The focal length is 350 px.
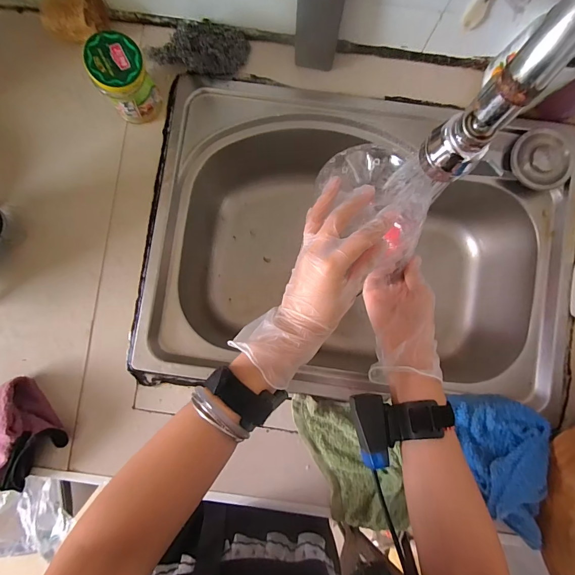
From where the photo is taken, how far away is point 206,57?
0.470 metres

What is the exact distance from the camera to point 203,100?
491 mm

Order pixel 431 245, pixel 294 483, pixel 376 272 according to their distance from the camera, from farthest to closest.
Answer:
1. pixel 431 245
2. pixel 294 483
3. pixel 376 272

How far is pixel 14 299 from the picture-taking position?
1.571ft

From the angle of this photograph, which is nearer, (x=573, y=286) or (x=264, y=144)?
(x=573, y=286)

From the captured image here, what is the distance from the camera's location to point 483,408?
0.461m

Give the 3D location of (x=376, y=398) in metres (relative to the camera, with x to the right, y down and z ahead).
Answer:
(0.094, 0.118, 0.368)

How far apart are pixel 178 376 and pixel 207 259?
0.218m

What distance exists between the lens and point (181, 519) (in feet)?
0.854

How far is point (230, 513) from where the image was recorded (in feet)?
1.446

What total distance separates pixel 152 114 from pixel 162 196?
119mm

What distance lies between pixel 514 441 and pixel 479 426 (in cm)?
4.9

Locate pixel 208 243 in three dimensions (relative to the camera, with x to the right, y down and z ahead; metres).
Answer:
(-0.137, -0.076, 0.609)

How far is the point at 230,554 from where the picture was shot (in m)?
0.370

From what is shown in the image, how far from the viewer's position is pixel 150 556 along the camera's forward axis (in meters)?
0.240

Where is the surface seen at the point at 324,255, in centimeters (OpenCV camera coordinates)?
(3.1, -2.7, 29.3)

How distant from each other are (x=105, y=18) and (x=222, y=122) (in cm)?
22.5

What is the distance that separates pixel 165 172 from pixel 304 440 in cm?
41.8

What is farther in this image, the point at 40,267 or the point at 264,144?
the point at 264,144

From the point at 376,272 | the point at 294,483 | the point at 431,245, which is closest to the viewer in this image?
the point at 376,272

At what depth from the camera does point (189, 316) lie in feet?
1.657

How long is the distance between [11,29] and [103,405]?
56.5cm
